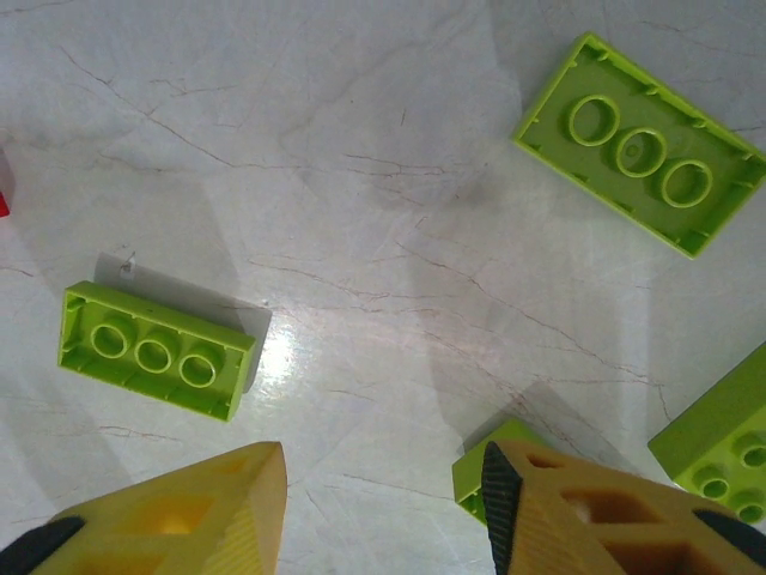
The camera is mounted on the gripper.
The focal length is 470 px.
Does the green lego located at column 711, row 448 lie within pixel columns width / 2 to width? yes
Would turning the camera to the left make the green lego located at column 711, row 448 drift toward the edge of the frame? yes
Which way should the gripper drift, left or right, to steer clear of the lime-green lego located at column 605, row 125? left
